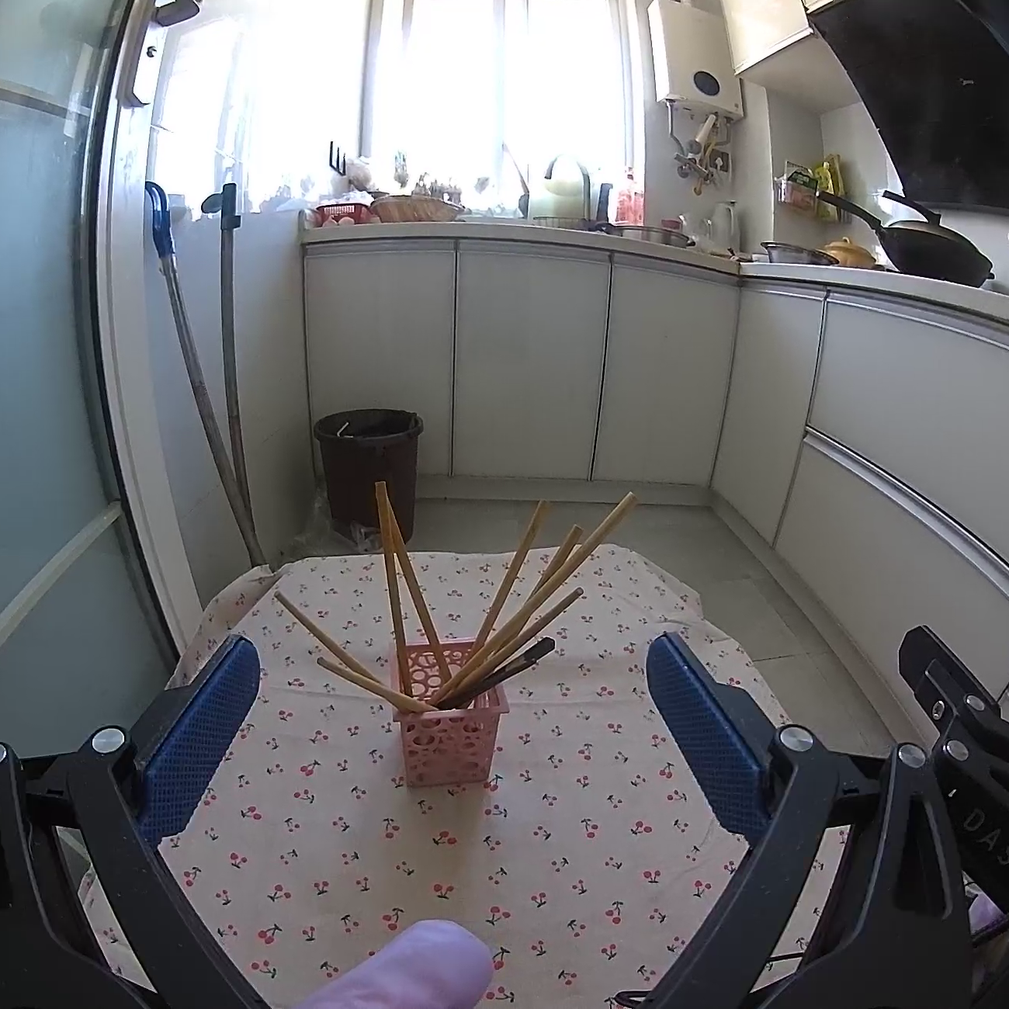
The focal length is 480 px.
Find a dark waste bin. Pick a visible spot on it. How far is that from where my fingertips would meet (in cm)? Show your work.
Where the fingertips would meet: at (454, 632), depth ≈ 13.1 cm
Dark waste bin: at (367, 446), depth ≈ 101.5 cm
Forward = object depth - fingertip depth = 101.5 - 13.1 = 88.4 cm
Right of the fingertips ≈ -18.9 cm
Down from the fingertips ≈ -16.5 cm
Total distance = √(forward² + right² + down²) = √(88.4² + (-18.9)² + (-16.5)²) = 91.9 cm
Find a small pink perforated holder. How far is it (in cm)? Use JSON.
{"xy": [449, 747], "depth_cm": 31.2}
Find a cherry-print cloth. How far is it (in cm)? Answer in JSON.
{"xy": [587, 863], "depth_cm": 26.9}
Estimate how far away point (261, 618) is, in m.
0.52
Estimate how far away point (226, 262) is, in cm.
55.0
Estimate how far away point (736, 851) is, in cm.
25.3
